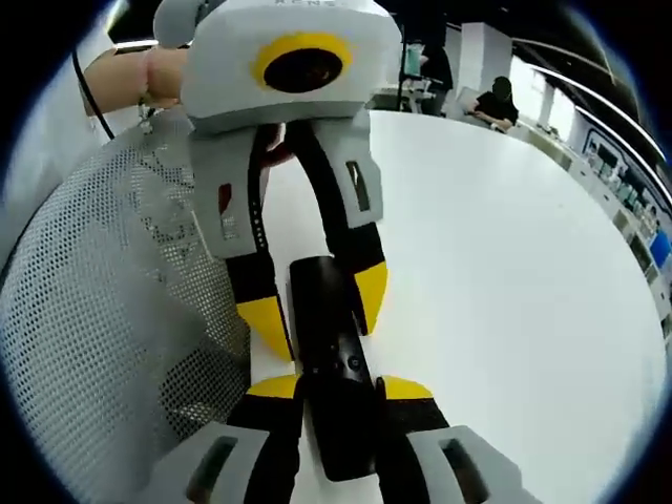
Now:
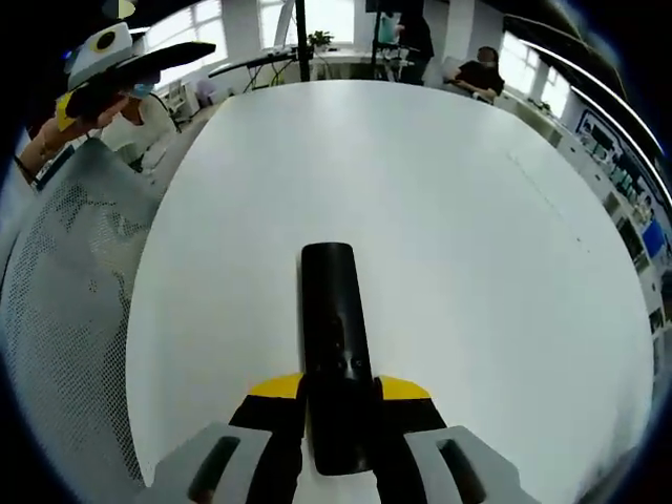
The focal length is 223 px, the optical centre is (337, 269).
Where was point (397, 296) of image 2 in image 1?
[520, 294]
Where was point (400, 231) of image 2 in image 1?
[506, 248]
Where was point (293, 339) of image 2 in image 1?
[470, 330]
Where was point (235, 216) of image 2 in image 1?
hidden
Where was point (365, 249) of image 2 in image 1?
[492, 260]
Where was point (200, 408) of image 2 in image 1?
hidden
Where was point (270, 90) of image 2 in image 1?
hidden
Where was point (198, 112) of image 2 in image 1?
hidden
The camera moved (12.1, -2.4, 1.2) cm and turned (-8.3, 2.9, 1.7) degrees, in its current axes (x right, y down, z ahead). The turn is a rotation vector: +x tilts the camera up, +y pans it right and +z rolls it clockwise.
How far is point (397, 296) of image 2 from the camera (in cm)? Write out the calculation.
Match in image 1: (520, 294)
Lens distortion: too large to triangulate
Depth by eye: about 15.2 cm
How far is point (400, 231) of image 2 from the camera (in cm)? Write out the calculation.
Match in image 1: (506, 248)
Lens distortion: too large to triangulate
Depth by eye: about 18.2 cm
